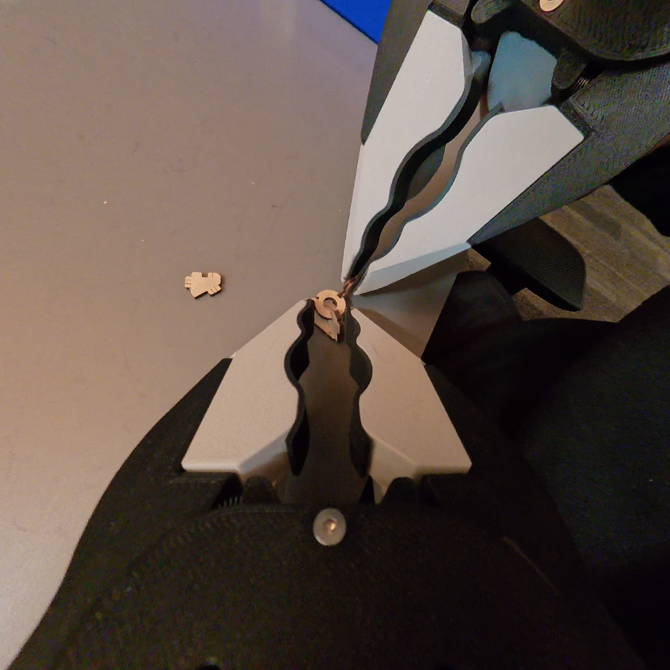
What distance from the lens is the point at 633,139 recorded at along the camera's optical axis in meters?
0.076

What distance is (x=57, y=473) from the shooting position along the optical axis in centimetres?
10.6

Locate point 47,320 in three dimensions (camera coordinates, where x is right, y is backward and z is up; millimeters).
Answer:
(-124, -121, 6)

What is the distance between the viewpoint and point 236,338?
14.3 centimetres

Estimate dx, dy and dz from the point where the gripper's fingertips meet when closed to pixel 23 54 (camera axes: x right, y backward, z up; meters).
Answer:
(-0.178, -0.008, 0.146)

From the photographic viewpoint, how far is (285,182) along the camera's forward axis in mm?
186

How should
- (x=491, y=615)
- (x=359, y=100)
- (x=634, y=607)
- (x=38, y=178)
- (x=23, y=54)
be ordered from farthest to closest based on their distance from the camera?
(x=359, y=100)
(x=23, y=54)
(x=38, y=178)
(x=634, y=607)
(x=491, y=615)

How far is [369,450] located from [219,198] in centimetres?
16.6

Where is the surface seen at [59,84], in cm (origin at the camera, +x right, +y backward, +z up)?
(-15.8, -16.1, 14.4)

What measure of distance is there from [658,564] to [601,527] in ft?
0.050

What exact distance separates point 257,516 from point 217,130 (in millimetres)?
222

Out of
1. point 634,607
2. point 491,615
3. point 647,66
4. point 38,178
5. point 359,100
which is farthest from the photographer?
point 359,100

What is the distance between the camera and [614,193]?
5.977 feet

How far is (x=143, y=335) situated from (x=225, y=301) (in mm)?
40

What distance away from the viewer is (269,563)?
4.6cm

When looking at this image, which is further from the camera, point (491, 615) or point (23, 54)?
point (23, 54)

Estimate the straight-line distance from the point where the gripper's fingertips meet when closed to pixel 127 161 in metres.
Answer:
0.143

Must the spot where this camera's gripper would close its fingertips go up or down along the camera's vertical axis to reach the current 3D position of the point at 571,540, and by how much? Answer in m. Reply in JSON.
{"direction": "down", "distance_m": 0.053}

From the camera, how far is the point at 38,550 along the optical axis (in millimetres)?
98

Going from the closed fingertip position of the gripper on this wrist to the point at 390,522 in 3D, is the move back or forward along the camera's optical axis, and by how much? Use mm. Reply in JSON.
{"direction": "back", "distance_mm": 102}

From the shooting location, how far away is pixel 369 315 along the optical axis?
0.559ft

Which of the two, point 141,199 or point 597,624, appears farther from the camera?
point 141,199

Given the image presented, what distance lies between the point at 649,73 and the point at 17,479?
0.753ft

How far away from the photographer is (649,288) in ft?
5.079

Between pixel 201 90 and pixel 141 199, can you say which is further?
pixel 201 90

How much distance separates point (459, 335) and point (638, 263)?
215.8 cm

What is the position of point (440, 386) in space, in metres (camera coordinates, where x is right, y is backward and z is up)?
(0.032, -0.085, -0.016)
